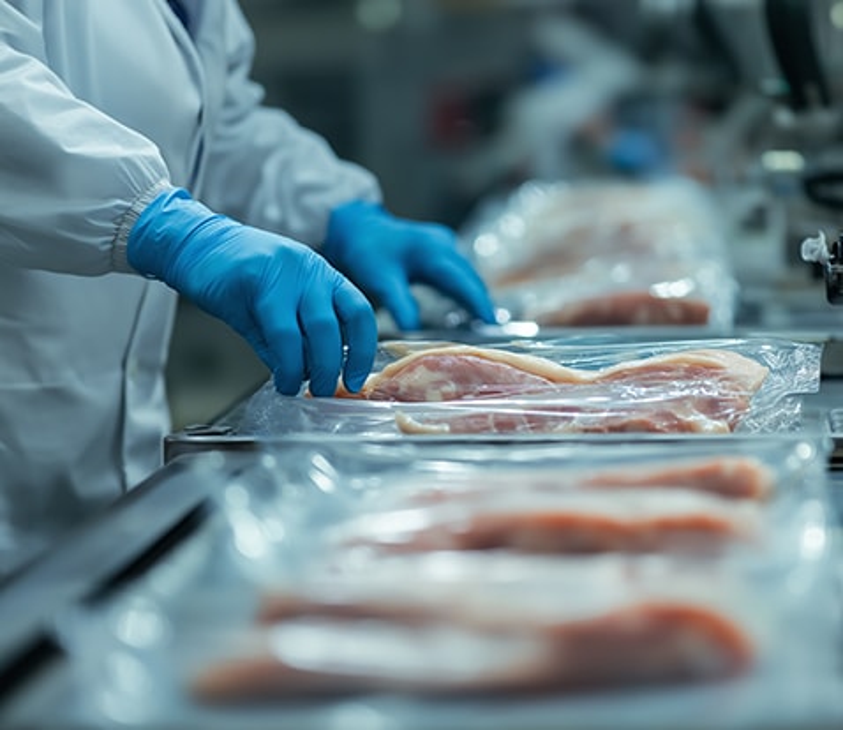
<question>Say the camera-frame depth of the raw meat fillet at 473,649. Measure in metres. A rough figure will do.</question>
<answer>1.0 m, roughly.</answer>
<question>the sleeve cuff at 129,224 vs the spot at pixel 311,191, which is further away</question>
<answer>the spot at pixel 311,191</answer>
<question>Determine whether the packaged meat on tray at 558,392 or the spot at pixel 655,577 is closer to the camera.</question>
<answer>I'd say the spot at pixel 655,577.</answer>
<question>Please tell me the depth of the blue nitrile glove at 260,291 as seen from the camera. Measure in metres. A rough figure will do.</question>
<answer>It's roughly 1.4 m from the lens.</answer>
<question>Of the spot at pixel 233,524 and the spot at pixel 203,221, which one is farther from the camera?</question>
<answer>Farther: the spot at pixel 203,221</answer>
